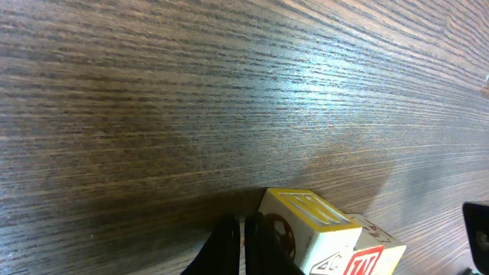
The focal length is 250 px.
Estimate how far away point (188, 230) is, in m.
0.090
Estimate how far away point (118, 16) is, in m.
0.057
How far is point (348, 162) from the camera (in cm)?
13.0
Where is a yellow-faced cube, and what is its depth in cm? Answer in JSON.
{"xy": [318, 232], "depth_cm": 8.1}
